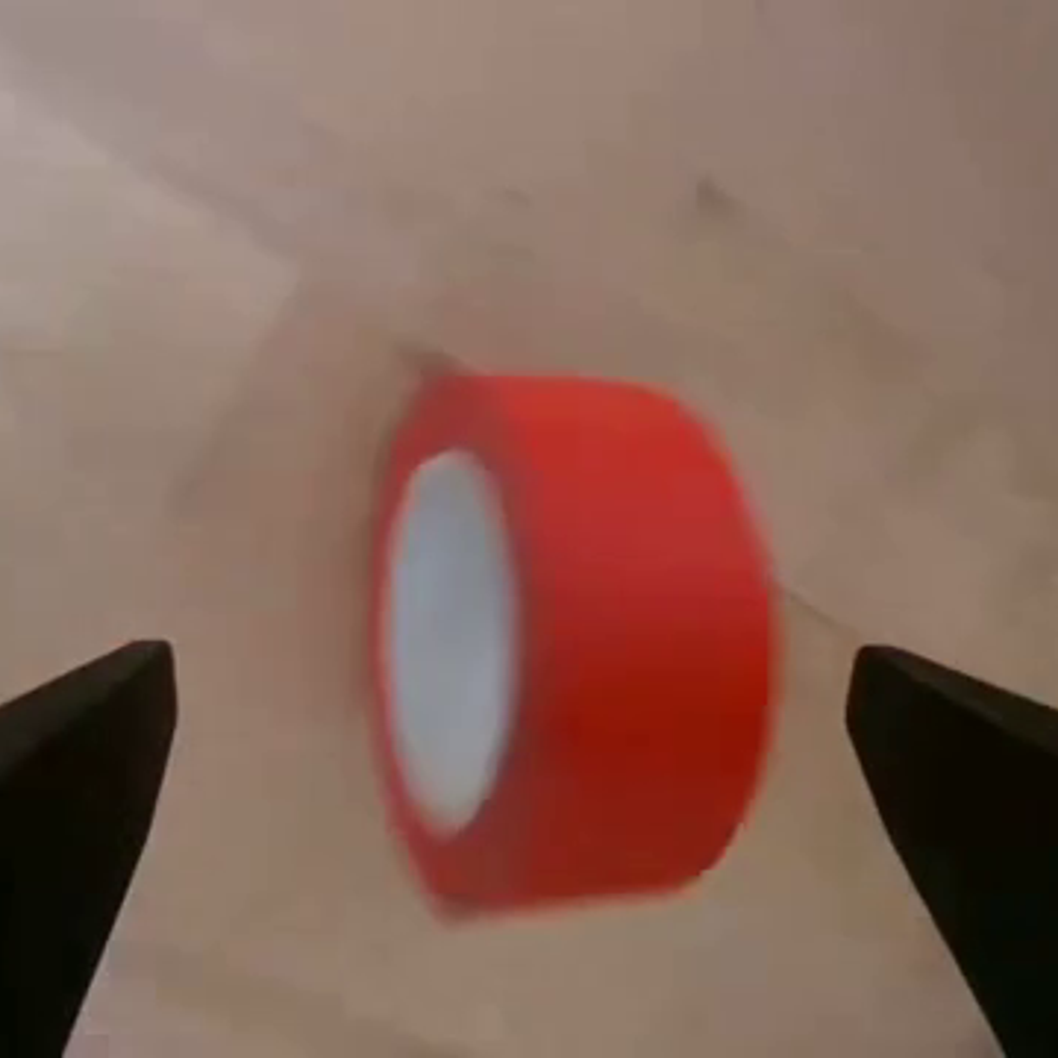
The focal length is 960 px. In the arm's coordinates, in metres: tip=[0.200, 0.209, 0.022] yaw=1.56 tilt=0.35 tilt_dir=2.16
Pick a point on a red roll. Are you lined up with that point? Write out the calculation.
Red roll: pixel (571, 577)
Where the gripper would land: (524, 692)
Gap right in the image ≈ -0.004 m
Gap up in the image ≈ 0.018 m
Image right, in the arm's axes = (cos(yaw), sin(yaw)) = (cos(1.56), sin(1.56)) = (0.011, 1.000)
Image up, in the arm's axes = (-sin(yaw), cos(yaw)) = (-1.000, 0.011)
Move = gap right * image right + gap up * image up = -0.004 * (0.011, 1.000) + 0.018 * (-1.000, 0.011) = (-0.018, -0.004) m
Target = tip + move = (0.200, 0.209) + (-0.018, -0.004) = (0.182, 0.205) m
Length of the move = sqrt((-0.018)^2 + (-0.004)^2) = 0.018 m
Lined up (within 0.02 m)? 0.018 < 0.02, so yes
